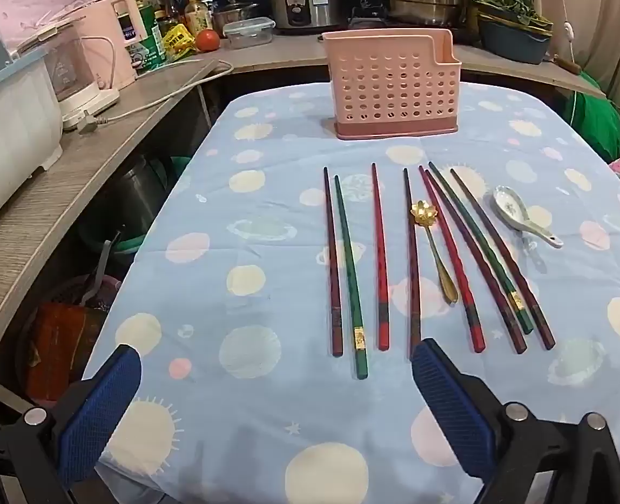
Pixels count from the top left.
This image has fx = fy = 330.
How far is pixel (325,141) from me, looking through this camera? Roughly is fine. Looks like 0.45 meters.
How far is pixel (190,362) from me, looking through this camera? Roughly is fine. Looks like 0.24 meters.
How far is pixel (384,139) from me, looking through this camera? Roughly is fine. Looks like 0.43 meters.
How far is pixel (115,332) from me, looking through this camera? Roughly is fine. Looks like 0.26 meters.
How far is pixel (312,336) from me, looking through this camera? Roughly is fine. Looks like 0.25 meters.
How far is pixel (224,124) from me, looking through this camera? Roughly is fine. Looks like 0.53 meters.
